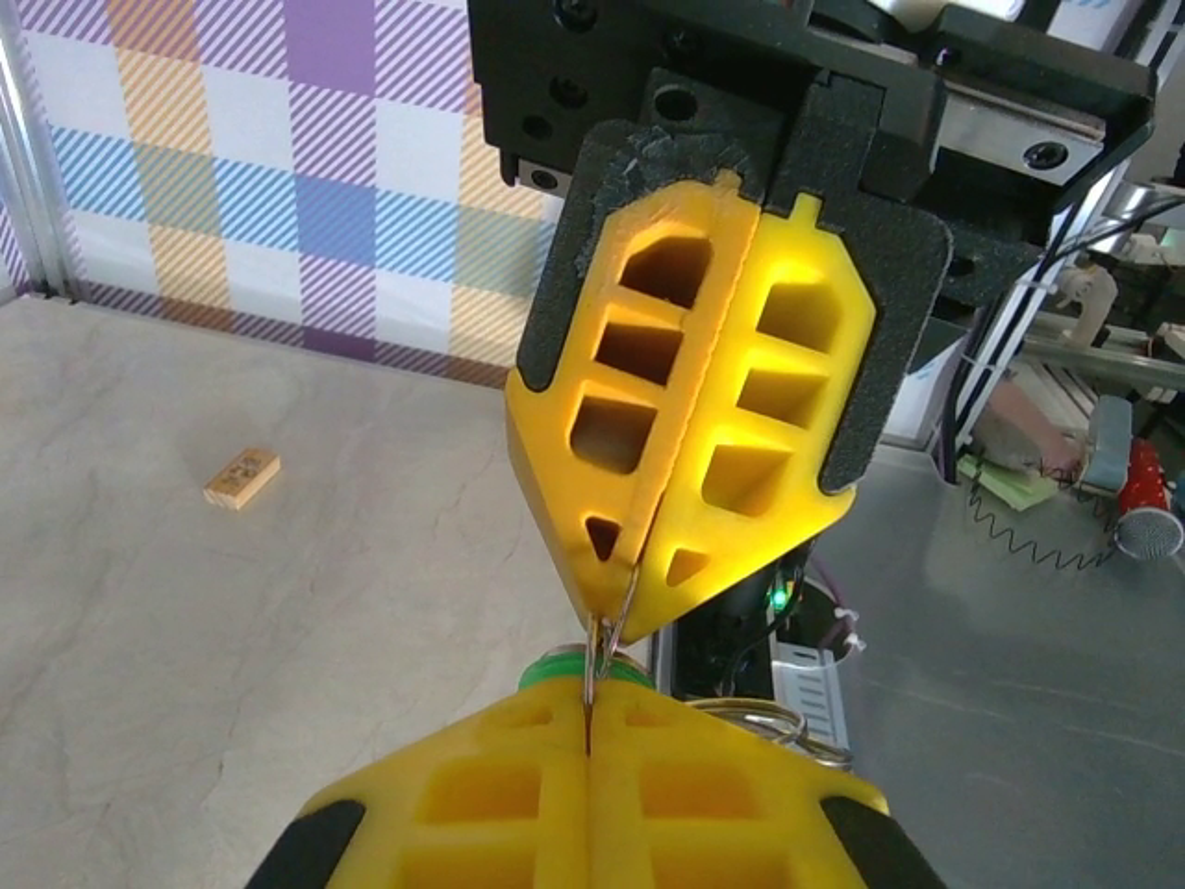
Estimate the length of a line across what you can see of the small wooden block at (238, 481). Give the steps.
Real size: about 6.2 cm
Endpoints: (216, 504), (269, 452)
Size in pixels = sqrt((269 - 216)^2 + (504 - 452)^2) = 74 px
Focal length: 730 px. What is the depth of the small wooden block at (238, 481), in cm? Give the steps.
Depth = focal length * real size / size in pixels = 730 * 6.2 / 74 = 61.2 cm
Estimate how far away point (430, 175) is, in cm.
73.9
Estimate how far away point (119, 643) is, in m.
0.459
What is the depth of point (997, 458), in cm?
76.7
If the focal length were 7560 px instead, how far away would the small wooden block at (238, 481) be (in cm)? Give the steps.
Depth = focal length * real size / size in pixels = 7560 * 6.2 / 74 = 633.4 cm
